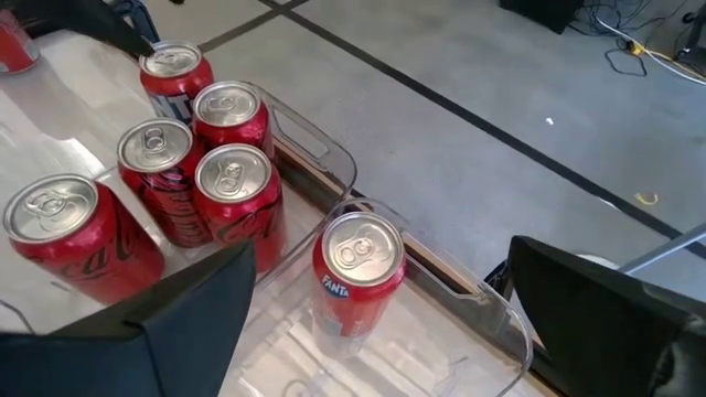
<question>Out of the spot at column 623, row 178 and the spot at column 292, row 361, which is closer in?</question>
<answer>the spot at column 292, row 361</answer>
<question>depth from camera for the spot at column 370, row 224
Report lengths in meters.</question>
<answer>0.25 metres</answer>
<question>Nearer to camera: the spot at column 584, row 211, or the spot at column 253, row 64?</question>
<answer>the spot at column 584, row 211</answer>
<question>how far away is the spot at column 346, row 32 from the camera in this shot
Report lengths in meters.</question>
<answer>2.09 metres</answer>
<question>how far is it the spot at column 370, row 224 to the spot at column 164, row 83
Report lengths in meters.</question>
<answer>0.24 metres</answer>
